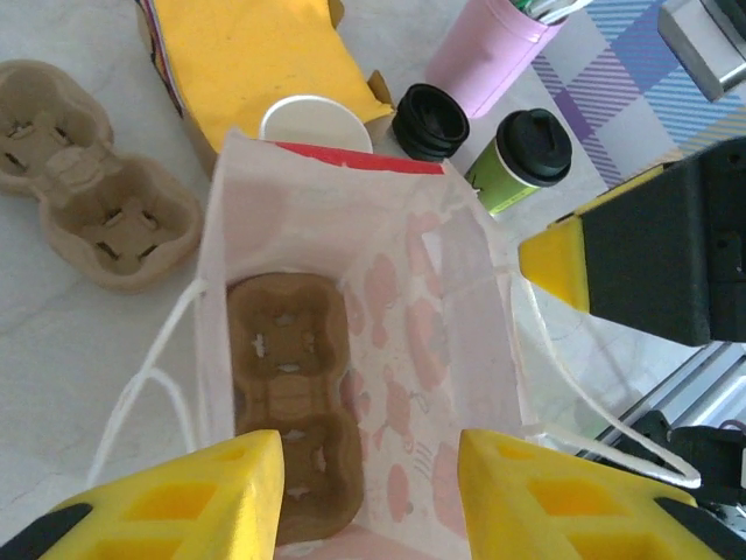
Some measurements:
If a tool must reach the takeout coffee from the side facing the cardboard cup carrier, is that right or left, from the camera's view?
left
To slide the takeout coffee toward the centre of the photo, which side of it should I push, right or left?
right
Taking max over x of the image's centre point and the pink holder at x=490, y=47, which would be picked, the object or the centre?
the object
Moving sideways, through which edge could the pink holder at x=490, y=47 leave the frame after the shorter trip: right or left?
right
